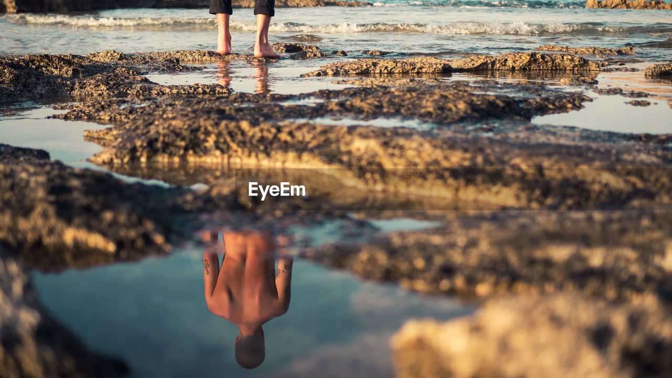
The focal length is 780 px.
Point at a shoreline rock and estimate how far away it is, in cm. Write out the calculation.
Pixel: (460, 64)
Edges: (301, 75), (605, 62)
Size in pixels = √((605 − 301)² + (75 − 62)²) = 304 px
Actual size ≈ 159.6 cm
Depth = focal length × actual size ÷ size in pixels = 780 × 159.6 ÷ 304 = 409.5 cm
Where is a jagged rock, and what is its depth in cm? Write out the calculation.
Pixel: (527, 62)
Edges: (449, 62), (606, 62)
Size in pixels = 606 − 449 = 157 px
Actual size ≈ 83.2 cm
Depth = focal length × actual size ÷ size in pixels = 780 × 83.2 ÷ 157 = 413.4 cm
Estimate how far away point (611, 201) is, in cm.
213.0
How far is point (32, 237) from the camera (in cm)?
191.6
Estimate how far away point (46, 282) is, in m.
1.811
